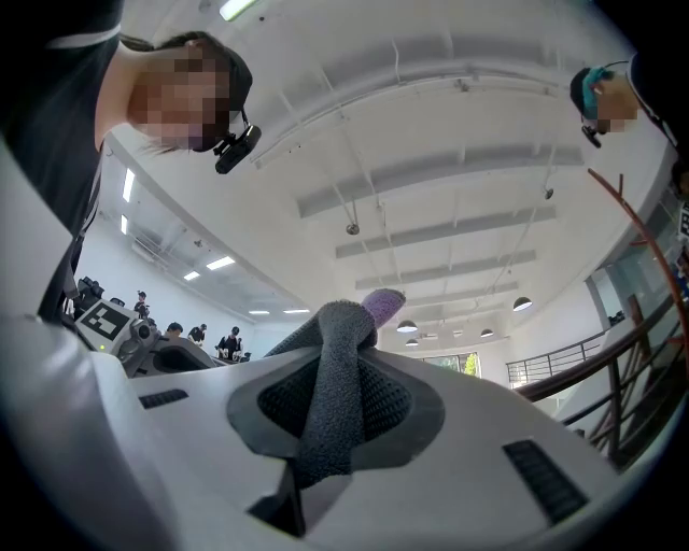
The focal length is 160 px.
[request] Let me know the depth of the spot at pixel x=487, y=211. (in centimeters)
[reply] 258.8 centimeters
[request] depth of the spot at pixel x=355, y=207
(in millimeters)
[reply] 2789 millimeters
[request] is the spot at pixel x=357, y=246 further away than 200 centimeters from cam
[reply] yes
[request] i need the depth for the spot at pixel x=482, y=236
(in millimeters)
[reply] 3049 millimeters
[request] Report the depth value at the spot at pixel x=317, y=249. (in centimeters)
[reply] 356.8 centimeters
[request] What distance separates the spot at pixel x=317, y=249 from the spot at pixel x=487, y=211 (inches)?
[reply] 148.0 inches
